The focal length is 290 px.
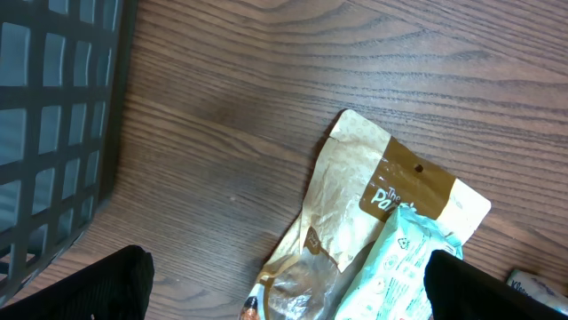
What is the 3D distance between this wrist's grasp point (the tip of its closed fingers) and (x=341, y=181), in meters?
0.133

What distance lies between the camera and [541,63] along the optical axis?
0.725ft

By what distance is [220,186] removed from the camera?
257mm

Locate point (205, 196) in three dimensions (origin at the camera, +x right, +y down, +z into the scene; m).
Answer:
(-0.072, 0.033, 0.260)

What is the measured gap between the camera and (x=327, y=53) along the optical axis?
0.748ft

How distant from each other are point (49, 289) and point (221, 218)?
20.1 cm

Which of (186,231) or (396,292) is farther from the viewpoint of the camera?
(186,231)

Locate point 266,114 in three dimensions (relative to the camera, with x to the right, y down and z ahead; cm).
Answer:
(-1.5, -3.9, 24.1)

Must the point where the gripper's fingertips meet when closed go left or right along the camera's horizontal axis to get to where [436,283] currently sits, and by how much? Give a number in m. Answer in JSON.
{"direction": "right", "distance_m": 0.048}

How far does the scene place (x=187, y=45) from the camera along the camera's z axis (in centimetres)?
23.2

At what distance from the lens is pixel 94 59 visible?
17.4 cm

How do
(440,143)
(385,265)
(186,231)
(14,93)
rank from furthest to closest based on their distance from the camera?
(186,231)
(440,143)
(385,265)
(14,93)

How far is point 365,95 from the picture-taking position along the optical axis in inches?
9.18

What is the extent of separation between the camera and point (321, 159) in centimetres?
22.7

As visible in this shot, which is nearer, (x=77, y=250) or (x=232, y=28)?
(x=232, y=28)

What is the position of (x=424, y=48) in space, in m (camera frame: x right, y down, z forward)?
(0.109, -0.087, 0.223)

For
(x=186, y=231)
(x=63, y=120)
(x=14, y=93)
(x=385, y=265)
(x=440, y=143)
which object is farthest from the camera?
(x=186, y=231)

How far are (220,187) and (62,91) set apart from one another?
0.136 m

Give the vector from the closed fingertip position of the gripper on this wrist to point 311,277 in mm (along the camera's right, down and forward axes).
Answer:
(22, 61, 139)

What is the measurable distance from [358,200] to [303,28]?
0.140m

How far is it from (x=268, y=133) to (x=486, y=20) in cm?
18.9

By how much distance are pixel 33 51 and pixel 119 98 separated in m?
0.112

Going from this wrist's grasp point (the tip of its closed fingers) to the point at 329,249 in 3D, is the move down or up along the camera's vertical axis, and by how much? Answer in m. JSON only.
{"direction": "down", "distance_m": 0.035}

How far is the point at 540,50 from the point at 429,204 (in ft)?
0.474

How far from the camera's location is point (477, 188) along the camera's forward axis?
24.5 cm

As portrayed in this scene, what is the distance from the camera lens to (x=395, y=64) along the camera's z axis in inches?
8.93
